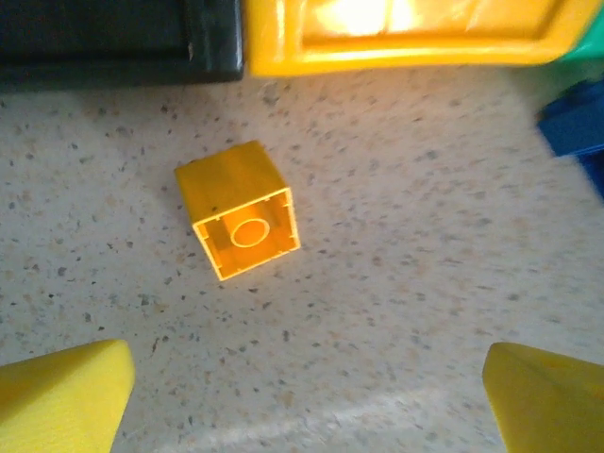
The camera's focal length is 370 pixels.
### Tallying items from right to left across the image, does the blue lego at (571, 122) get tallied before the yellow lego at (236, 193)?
yes

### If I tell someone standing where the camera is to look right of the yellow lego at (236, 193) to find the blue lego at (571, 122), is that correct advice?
yes

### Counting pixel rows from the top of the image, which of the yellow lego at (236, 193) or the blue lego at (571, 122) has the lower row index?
the blue lego

